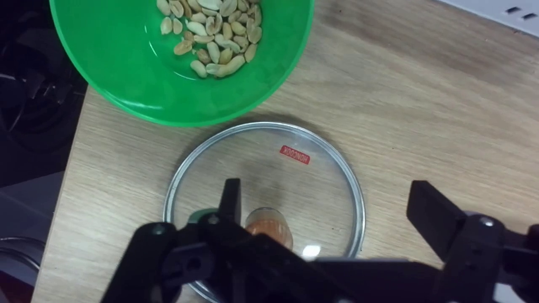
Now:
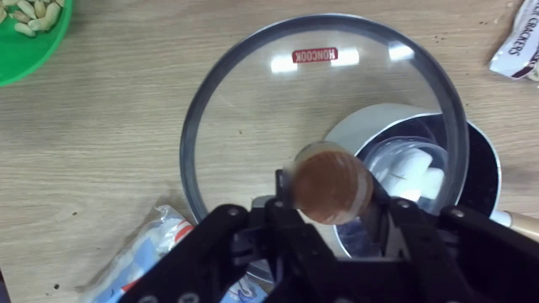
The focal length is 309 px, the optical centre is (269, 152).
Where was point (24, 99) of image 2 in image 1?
[159, 134]
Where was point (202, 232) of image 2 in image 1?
on the gripper
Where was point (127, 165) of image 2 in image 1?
hidden
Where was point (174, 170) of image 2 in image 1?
hidden
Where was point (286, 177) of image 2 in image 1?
on the gripper
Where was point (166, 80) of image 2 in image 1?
[306, 169]
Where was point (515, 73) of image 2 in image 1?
out of view
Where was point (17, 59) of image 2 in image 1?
[192, 105]
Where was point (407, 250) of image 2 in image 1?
on the gripper
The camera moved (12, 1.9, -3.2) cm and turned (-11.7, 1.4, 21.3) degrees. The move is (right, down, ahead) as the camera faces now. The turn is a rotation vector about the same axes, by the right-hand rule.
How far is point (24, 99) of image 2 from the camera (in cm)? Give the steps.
Match in image 1: (159, 134)
Lens distortion: small
Corrected for the turn = (159, 134) rotated by (11.7, -1.4, -21.3) degrees = (138, 115)
Disparity in x = 138 - 24 = 114 px
Pixels from centre = 138 - 269 = -131 px
Depth = (focal length * move right - pixels from centre * move ahead) / disparity = (309 * 12 - (-131) * (-3.2)) / 114 = (3708 - 419.2) / 114 = 3288.8 / 114 = 28.8 cm
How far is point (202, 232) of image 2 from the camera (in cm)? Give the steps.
Match in image 1: it moves with the camera, so can't triangulate
Depth by eye: about 10.6 cm
